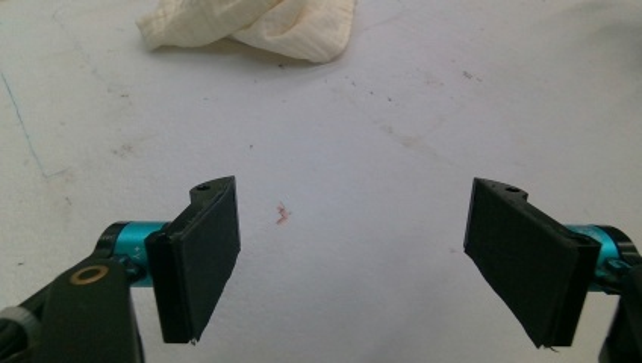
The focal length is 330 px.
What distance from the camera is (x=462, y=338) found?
0.460 ft

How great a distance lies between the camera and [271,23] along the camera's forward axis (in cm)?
23.8

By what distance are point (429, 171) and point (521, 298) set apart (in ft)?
0.42

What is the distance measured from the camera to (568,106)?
0.810 ft

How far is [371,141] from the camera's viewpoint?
21.3 centimetres

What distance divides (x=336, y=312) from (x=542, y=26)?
36.6 centimetres

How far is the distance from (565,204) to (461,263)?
8.1 cm

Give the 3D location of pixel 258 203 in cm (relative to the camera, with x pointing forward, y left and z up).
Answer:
(17.8, 3.4, -1.2)

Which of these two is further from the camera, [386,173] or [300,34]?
[300,34]

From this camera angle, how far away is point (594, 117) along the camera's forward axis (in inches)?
9.47

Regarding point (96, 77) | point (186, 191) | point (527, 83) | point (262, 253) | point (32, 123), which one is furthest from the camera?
point (527, 83)

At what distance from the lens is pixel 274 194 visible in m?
0.18

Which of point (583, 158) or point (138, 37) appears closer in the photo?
point (583, 158)

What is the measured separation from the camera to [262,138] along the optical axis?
0.688 ft

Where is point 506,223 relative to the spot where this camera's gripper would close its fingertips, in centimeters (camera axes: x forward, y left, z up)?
(-3.0, -3.8, -0.3)

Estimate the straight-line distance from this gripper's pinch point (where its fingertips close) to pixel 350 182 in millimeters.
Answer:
78

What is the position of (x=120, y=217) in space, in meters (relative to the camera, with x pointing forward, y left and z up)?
(0.169, 0.104, -0.018)

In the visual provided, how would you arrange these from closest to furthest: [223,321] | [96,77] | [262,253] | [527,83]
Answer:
[223,321], [262,253], [96,77], [527,83]

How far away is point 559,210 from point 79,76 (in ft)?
1.10

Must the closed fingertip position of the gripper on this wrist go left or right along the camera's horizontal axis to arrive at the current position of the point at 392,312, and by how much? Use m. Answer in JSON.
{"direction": "right", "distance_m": 0.022}

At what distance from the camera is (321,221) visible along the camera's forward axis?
0.567 feet

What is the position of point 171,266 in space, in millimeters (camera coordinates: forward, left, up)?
(68, 31, -18)

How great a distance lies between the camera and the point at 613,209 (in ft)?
0.62

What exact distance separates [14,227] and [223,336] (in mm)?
123

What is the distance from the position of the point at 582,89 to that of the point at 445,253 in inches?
8.19

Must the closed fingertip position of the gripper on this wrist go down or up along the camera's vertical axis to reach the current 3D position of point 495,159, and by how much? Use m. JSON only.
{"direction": "up", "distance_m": 0.022}

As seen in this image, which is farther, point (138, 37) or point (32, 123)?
point (138, 37)
